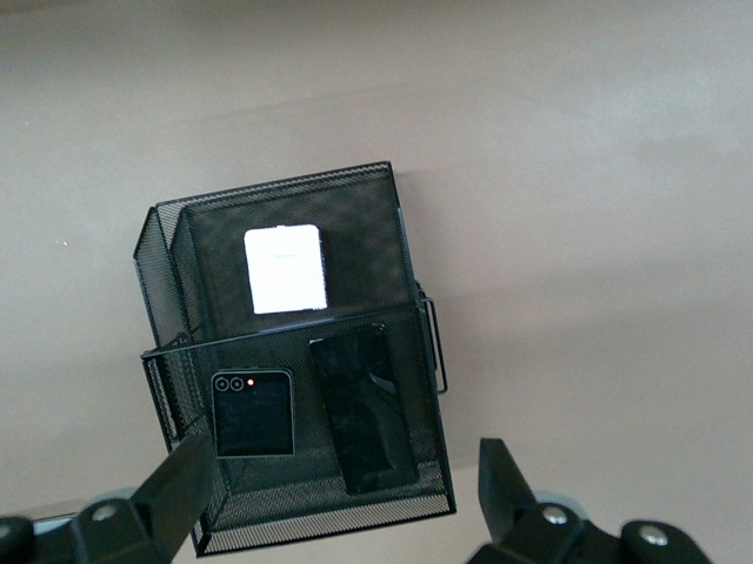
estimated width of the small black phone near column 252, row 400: 0.07 m.
